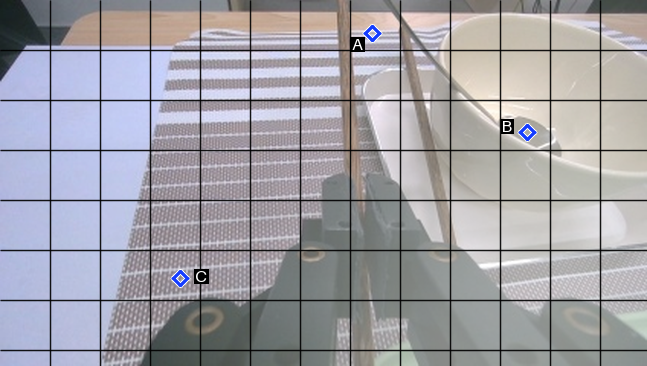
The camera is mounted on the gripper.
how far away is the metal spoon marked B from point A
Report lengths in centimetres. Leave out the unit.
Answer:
17.9
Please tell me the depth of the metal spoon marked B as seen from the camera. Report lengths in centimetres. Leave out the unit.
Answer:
20.8
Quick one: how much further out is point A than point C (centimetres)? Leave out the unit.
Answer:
16.4
